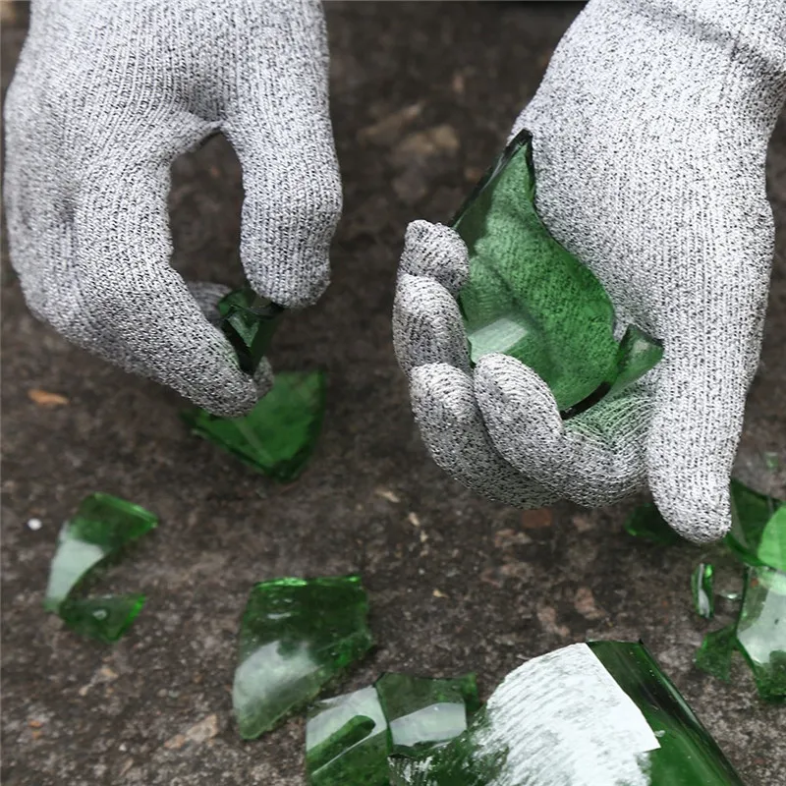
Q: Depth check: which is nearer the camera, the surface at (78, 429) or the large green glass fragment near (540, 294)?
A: the large green glass fragment near (540, 294)
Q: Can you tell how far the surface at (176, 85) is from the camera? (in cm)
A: approx. 39.9 cm
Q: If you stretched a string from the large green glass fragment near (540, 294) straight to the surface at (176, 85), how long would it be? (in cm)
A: approx. 12.0 cm
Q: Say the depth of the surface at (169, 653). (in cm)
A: approx. 42.5 cm
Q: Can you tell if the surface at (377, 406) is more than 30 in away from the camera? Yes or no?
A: no
